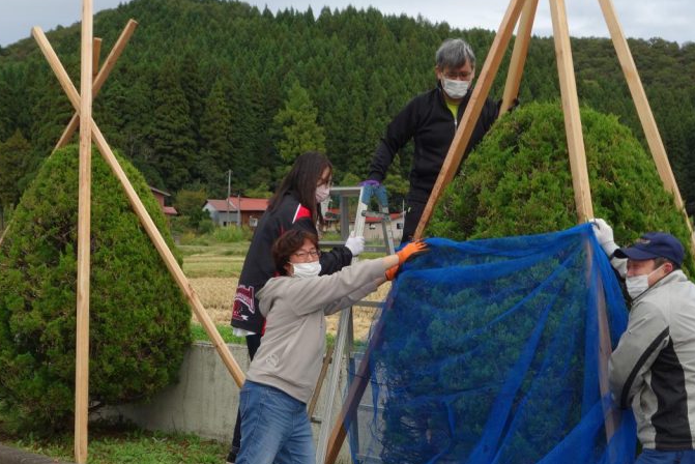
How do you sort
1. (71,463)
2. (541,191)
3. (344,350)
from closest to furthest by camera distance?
(541,191) < (344,350) < (71,463)

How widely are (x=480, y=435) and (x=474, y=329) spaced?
53 cm

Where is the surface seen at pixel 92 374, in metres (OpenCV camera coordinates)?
(-2.10, 1.18, 7.92)

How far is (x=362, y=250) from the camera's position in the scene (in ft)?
19.1

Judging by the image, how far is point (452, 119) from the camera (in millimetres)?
6357

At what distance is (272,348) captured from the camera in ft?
17.1

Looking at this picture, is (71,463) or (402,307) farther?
(71,463)

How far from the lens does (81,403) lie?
7.56 metres

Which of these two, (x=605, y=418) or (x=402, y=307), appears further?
(x=402, y=307)

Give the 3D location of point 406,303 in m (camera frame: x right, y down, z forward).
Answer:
(0.33, 0.40, 5.28)

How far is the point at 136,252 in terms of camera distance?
820 centimetres

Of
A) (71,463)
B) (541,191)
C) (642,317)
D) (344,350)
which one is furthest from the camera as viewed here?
(71,463)

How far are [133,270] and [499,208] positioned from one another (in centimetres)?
411

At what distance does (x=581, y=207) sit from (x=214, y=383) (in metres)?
4.66

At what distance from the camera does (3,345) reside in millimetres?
8058

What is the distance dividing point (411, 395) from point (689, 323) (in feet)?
5.43

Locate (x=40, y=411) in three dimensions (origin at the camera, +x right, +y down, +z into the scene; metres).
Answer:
(-2.57, 1.51, 8.07)

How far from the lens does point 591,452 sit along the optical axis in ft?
14.0

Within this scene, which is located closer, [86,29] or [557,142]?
[557,142]

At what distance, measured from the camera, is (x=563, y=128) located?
16.2 ft

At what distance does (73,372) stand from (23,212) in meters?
1.50

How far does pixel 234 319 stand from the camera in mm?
5827

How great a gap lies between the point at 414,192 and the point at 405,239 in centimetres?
35
